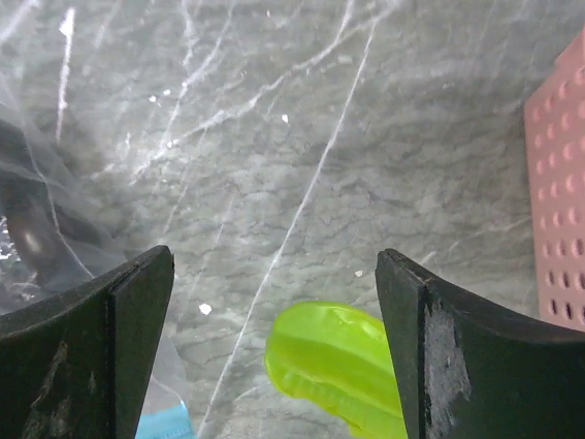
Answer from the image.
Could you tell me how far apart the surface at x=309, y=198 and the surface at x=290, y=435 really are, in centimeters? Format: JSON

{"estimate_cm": 14.1}

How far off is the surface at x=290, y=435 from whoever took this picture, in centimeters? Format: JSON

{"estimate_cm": 24.2}

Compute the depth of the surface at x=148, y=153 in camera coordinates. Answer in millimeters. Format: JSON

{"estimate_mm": 270}

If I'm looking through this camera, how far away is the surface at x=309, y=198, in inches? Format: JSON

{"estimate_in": 10.0}

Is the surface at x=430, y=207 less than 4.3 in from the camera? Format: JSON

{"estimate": false}

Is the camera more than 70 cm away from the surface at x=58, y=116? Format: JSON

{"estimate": false}

